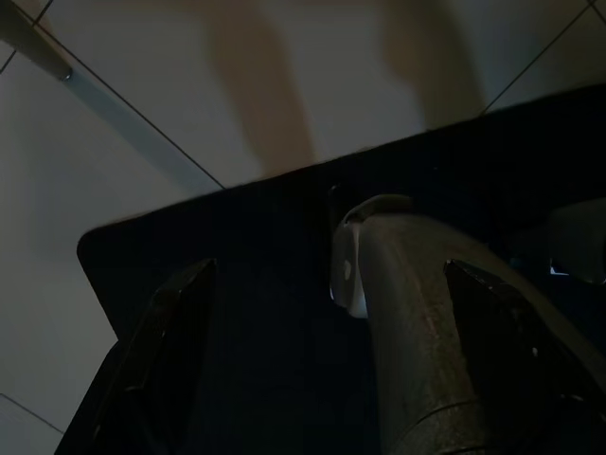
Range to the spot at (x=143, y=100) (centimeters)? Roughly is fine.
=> approx. 54 cm
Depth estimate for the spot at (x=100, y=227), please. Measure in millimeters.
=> approx. 585 mm
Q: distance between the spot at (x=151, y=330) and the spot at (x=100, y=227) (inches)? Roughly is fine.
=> approx. 23 in
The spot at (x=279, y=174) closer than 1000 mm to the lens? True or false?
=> true
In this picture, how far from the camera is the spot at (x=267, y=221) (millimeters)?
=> approx. 603 mm
